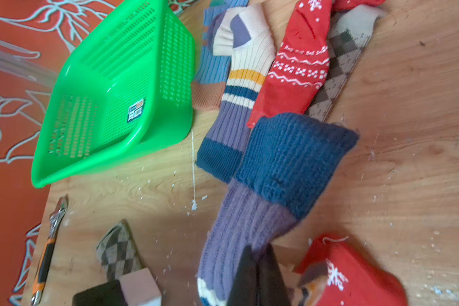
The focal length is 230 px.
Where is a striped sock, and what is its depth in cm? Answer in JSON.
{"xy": [243, 38], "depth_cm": 33.3}
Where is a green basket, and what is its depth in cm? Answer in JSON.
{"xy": [119, 111], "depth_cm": 51.9}
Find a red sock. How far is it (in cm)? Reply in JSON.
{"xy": [299, 70], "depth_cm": 27.4}
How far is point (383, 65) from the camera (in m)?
0.234
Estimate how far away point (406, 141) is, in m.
0.204
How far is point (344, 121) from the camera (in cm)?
24.1
